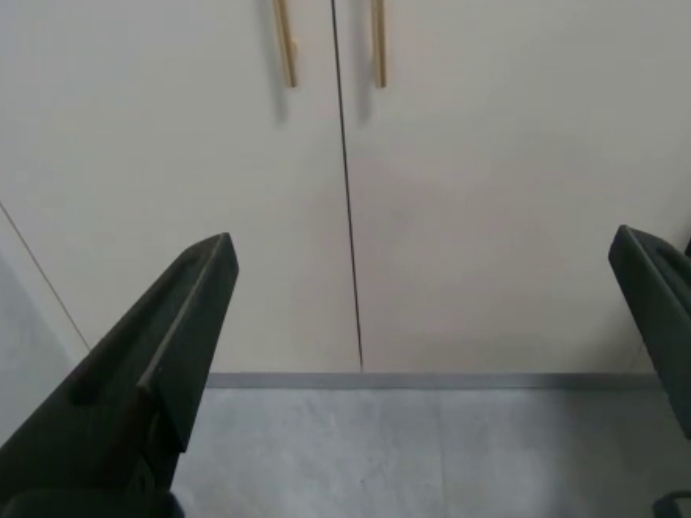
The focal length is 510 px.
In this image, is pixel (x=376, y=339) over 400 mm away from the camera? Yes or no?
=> Yes.
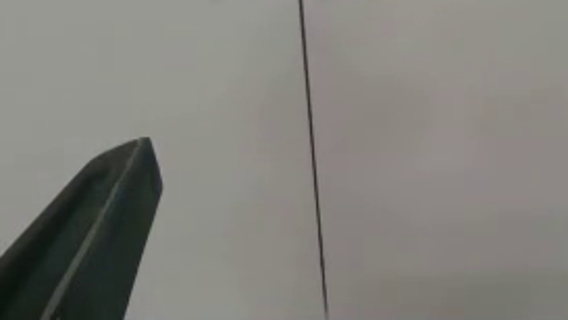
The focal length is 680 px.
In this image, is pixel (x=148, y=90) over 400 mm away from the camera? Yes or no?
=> Yes.
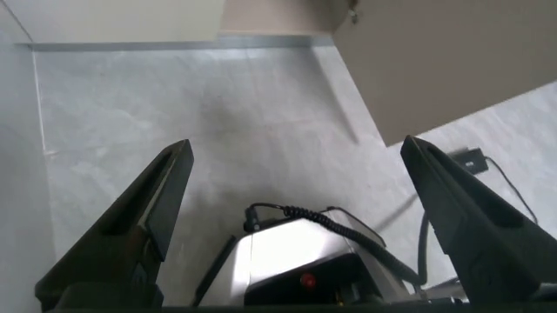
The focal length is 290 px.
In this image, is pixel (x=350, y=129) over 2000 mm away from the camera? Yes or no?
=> No.
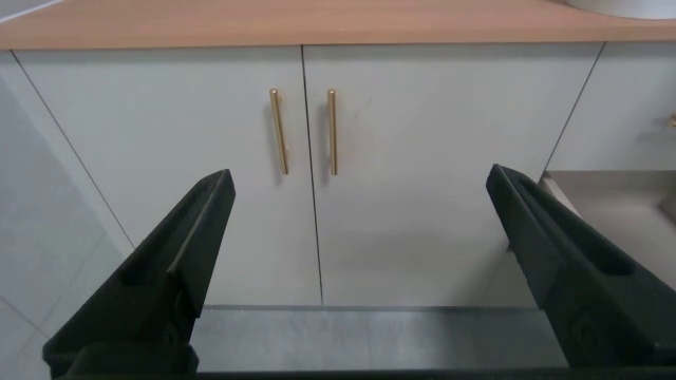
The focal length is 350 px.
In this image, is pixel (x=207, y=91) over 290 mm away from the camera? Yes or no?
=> Yes.
